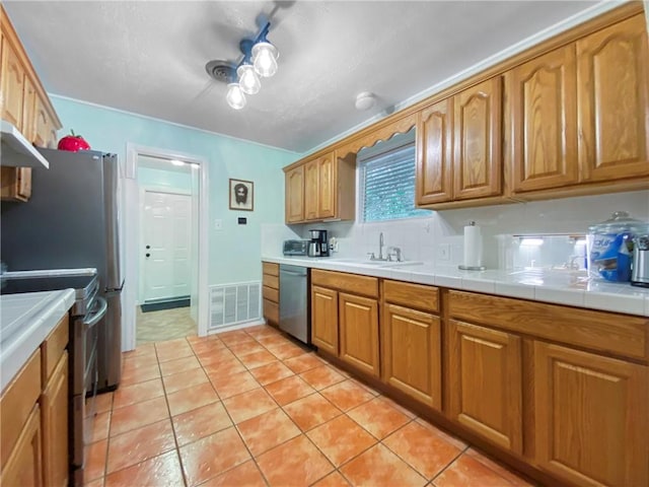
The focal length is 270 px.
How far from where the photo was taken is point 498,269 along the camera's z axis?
1.77 m

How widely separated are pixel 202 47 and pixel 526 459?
2819mm

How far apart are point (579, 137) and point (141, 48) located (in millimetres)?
2553

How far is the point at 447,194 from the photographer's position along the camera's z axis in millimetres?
1810

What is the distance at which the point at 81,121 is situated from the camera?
241 cm

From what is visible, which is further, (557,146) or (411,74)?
(411,74)

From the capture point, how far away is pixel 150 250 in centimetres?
460

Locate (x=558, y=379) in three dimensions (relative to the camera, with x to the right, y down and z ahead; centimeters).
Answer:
(95, 55, 109)

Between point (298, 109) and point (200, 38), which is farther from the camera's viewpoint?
point (298, 109)

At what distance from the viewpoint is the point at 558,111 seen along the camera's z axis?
135 centimetres

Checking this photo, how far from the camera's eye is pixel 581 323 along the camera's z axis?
3.36ft

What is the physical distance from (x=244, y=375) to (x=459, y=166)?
2.19m

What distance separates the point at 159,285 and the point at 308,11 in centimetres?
470

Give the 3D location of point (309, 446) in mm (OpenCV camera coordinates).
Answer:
(-76, 1054, 1390)

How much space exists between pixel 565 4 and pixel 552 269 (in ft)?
4.62

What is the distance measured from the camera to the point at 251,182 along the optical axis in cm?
334

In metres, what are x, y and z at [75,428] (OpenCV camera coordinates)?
(-1.03, 0.77, 1.11)

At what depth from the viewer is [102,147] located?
8.21ft

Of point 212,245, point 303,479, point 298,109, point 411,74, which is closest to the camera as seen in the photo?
point 303,479

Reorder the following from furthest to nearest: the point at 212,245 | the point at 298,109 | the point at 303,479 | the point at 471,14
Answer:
the point at 212,245 → the point at 298,109 → the point at 471,14 → the point at 303,479

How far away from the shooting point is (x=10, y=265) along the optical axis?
5.11 feet

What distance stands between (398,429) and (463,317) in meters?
0.76

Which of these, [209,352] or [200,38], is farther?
[209,352]
